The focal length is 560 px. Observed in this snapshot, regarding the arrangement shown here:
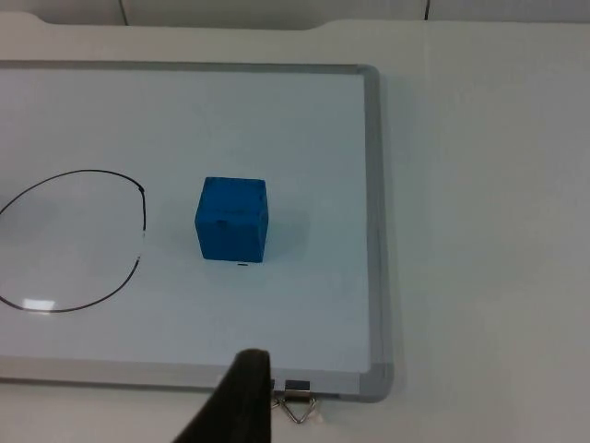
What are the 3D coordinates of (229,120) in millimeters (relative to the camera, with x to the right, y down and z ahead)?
(-67, -121, 579)

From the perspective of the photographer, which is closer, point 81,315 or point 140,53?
point 81,315

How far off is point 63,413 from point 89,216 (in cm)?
17.9

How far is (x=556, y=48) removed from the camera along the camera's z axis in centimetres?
64.4

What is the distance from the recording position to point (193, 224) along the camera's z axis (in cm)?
49.1

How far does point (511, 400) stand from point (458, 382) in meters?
0.035

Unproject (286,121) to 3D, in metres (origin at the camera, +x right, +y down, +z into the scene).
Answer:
(-0.008, -0.119, 0.574)

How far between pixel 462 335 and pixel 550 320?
68 millimetres

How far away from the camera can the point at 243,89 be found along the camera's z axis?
2.002ft

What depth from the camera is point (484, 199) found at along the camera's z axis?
0.504 meters

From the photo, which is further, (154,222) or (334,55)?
(334,55)

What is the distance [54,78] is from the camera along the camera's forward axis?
637mm

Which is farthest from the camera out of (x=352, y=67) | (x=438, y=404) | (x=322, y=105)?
(x=352, y=67)

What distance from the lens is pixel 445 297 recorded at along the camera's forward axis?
1.444 feet

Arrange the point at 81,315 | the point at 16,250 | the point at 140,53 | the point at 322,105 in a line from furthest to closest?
the point at 140,53 → the point at 322,105 → the point at 16,250 → the point at 81,315

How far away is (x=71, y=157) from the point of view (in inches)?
21.76

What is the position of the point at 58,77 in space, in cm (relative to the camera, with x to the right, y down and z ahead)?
(-26.5, -18.1, 63.9)

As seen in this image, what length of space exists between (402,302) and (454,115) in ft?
0.776

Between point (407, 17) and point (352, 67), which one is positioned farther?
point (407, 17)

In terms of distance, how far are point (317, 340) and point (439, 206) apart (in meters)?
0.175

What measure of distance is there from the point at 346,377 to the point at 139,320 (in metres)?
0.163

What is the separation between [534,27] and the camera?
673 mm

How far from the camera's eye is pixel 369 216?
0.491 m
